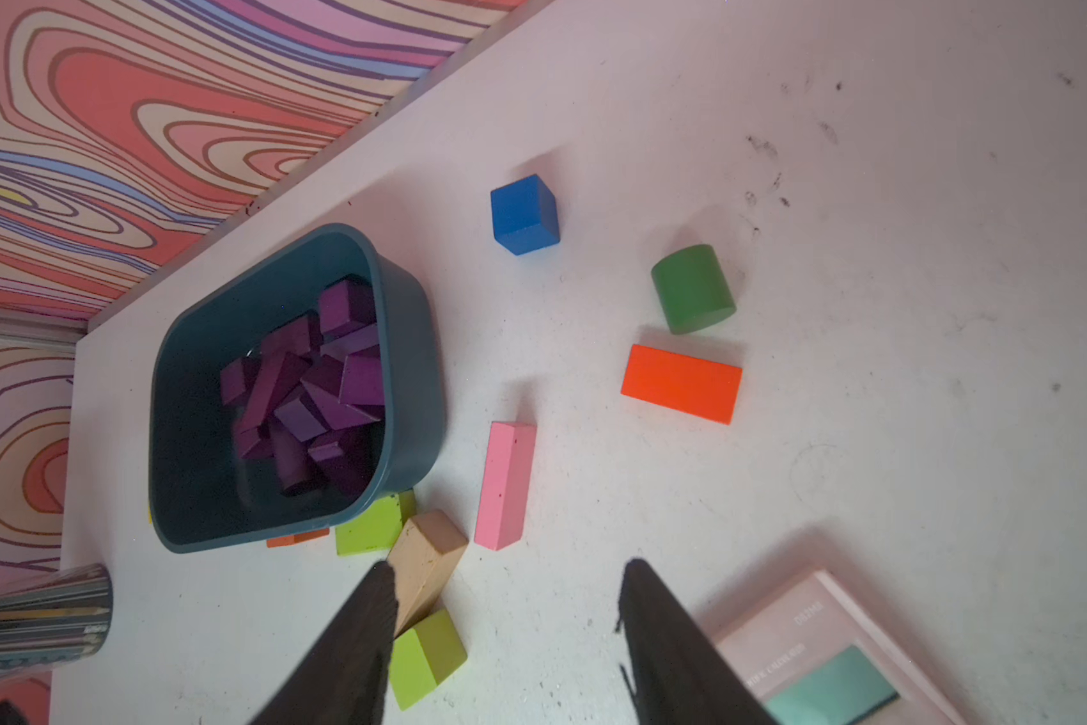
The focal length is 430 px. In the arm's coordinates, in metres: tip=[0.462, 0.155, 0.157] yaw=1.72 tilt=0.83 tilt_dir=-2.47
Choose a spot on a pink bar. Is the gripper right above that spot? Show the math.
Pink bar: pixel (505, 485)
Going straight down, the gripper lands at: (642, 509)
Error right in the picture ≈ -0.063 m
Error up in the picture ≈ 0.010 m
Picture right, in the arm's axes = (cos(yaw), sin(yaw)) = (cos(1.72), sin(1.72)) = (-0.149, 0.989)
Picture up, in the arm's axes = (-sin(yaw), cos(yaw)) = (-0.989, -0.149)
Move = error right × picture right + error up × picture up = -0.063 × (-0.149, 0.989) + 0.010 × (-0.989, -0.149) = (-0.001, -0.064) m
New position = tip + move = (0.462, 0.155) + (-0.001, -0.064) = (0.461, 0.091) m
Length of the move = √((-0.001)² + (-0.064)²) = 0.064 m
Lined up (within 0.02 m)? 0.064 ≥ 0.02, so no
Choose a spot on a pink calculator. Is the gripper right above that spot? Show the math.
Pink calculator: pixel (842, 654)
Going straight down, the gripper lands at: (642, 509)
Error right in the picture ≈ 0.075 m
Error up in the picture ≈ -0.043 m
Picture right, in the arm's axes = (cos(yaw), sin(yaw)) = (cos(1.72), sin(1.72)) = (-0.149, 0.989)
Picture up, in the arm's axes = (-sin(yaw), cos(yaw)) = (-0.989, -0.149)
Move = error right × picture right + error up × picture up = 0.075 × (-0.149, 0.989) + (-0.043) × (-0.989, -0.149) = (0.031, 0.081) m
New position = tip + move = (0.462, 0.155) + (0.031, 0.081) = (0.493, 0.236) m
Length of the move = √(0.031² + 0.081²) = 0.087 m
Lined up (within 0.02 m)? 0.087 ≥ 0.02, so no
